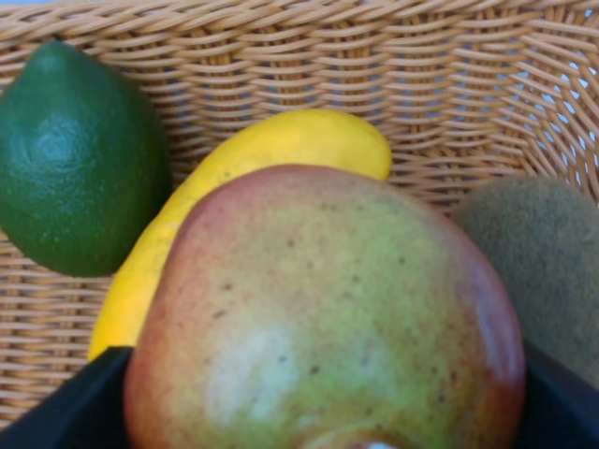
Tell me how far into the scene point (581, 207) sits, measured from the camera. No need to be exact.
7in

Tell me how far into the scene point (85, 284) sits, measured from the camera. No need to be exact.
9in

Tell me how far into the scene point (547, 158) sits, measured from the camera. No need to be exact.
8in

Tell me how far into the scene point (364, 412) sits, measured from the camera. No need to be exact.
3in

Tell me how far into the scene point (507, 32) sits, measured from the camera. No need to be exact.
7in

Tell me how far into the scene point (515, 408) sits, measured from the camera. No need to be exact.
4in

